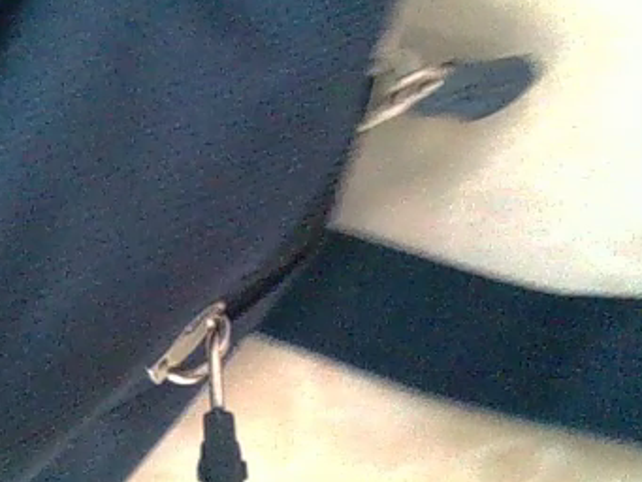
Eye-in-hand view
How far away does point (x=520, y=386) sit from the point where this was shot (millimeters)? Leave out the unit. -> 129
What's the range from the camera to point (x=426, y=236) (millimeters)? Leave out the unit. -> 138
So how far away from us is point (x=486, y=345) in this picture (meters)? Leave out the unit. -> 0.13
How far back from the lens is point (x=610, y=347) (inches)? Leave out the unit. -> 5
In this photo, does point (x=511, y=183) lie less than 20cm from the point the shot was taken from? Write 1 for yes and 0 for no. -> 1
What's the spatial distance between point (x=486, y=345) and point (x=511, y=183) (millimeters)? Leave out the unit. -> 29
